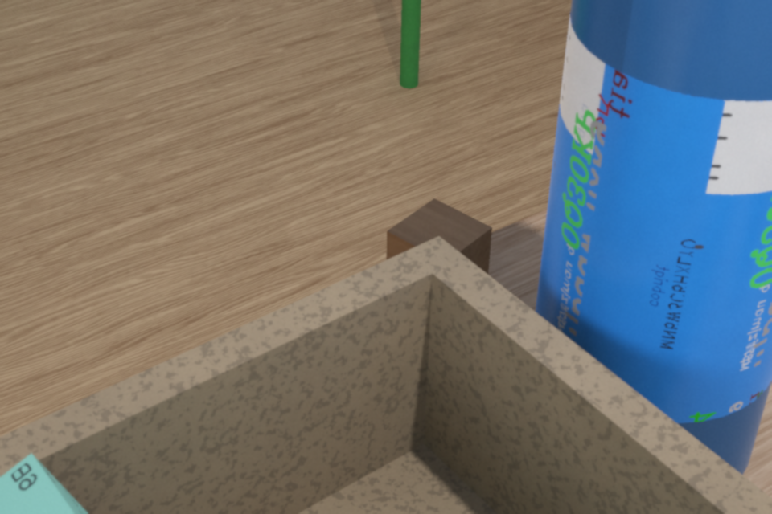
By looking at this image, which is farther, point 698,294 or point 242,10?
point 242,10

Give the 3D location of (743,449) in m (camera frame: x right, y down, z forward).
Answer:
(0.111, 0.060, 0.396)

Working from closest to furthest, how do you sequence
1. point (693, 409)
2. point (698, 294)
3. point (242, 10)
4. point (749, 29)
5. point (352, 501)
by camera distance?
point (749, 29), point (698, 294), point (693, 409), point (352, 501), point (242, 10)

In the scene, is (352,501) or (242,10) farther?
(242,10)

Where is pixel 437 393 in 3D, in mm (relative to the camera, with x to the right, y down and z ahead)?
(16, 43, 395)

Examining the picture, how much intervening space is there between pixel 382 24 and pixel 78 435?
1.778 m

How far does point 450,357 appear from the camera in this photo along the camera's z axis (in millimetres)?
380

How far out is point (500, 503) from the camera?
0.388 meters

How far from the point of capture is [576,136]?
338mm

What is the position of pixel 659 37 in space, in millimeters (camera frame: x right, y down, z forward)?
(65, -52, 301)

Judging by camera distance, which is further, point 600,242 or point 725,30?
point 600,242

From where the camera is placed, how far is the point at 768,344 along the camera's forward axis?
365 millimetres

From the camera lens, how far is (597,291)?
1.165 ft

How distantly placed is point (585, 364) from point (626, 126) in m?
0.066

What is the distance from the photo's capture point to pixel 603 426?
328 millimetres

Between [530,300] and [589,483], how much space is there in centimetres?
14.1

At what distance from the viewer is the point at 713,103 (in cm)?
30.5

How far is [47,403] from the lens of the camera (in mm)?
1366

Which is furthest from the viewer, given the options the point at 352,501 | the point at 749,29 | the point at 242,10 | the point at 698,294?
the point at 242,10

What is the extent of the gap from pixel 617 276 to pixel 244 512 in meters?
0.129

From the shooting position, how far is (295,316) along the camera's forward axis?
354mm

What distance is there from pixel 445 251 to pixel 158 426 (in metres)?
0.101

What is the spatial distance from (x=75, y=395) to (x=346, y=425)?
1050 mm
